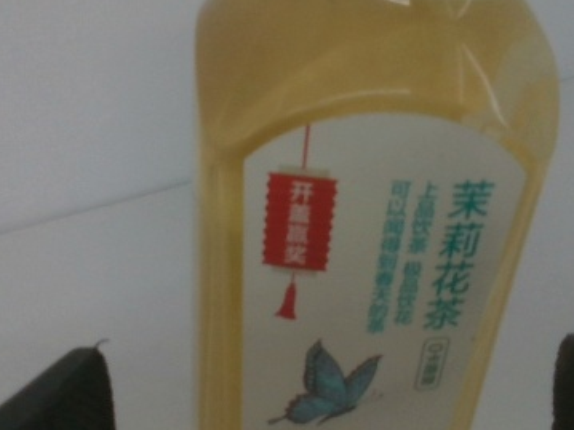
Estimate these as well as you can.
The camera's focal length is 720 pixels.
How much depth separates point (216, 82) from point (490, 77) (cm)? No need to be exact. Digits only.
11
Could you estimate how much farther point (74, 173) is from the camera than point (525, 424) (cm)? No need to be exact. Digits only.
7
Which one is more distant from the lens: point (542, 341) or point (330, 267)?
point (542, 341)
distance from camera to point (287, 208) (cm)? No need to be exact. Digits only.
11
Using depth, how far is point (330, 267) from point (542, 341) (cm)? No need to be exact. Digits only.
17
